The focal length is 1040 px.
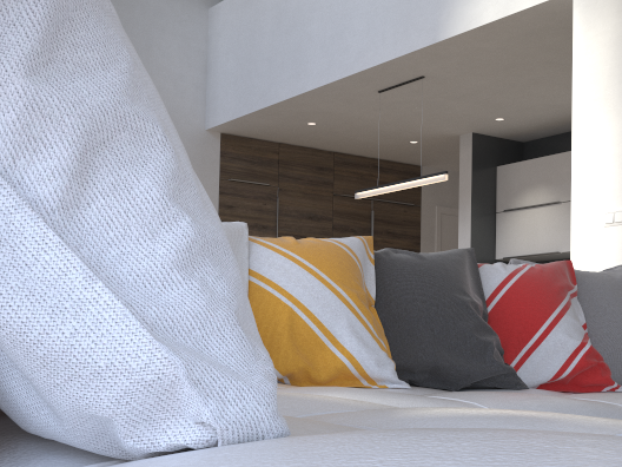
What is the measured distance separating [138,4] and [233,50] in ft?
2.89

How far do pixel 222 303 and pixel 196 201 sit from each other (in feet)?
0.25

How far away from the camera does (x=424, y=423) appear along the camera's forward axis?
3.04 feet

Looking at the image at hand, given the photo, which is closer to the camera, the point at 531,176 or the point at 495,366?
the point at 495,366

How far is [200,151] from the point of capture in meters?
8.92

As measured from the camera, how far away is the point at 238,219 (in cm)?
906

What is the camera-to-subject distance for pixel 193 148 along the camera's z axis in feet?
29.2

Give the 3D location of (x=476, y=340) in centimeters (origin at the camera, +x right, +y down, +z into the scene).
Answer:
(42, 27, 268)

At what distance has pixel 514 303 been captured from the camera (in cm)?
292

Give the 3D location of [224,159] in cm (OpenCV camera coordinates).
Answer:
(-75, -63, 905)

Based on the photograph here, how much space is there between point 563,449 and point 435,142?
8.94 meters

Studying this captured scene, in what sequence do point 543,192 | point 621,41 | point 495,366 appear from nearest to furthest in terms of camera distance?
point 495,366 → point 621,41 → point 543,192

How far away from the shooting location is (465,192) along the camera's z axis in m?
8.84

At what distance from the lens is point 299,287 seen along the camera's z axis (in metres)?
2.48

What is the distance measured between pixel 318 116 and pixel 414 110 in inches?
30.3

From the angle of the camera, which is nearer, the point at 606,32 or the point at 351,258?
the point at 351,258

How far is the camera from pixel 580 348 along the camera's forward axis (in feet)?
9.52

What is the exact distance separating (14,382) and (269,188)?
8685 millimetres

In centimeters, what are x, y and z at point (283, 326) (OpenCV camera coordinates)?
(-6, 22, 242)

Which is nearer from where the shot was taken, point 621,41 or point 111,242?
point 111,242

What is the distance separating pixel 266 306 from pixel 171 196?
1835mm

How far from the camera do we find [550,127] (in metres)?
8.66

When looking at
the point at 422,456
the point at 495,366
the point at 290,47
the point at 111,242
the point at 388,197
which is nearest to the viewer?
the point at 422,456
